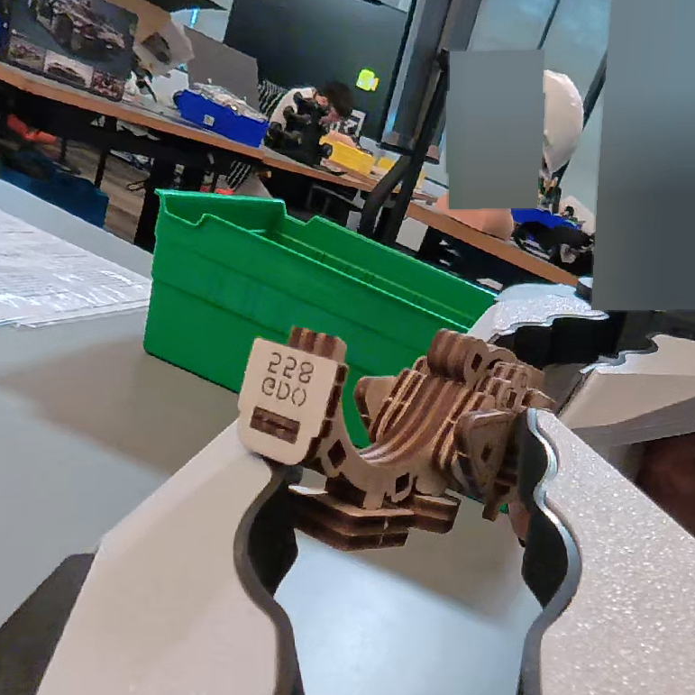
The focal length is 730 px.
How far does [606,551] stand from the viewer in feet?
0.288

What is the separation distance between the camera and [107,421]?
1.290 feet

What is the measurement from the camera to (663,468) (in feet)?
0.842

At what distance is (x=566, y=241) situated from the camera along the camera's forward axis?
172.6 centimetres

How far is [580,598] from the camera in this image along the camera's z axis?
0.263 ft
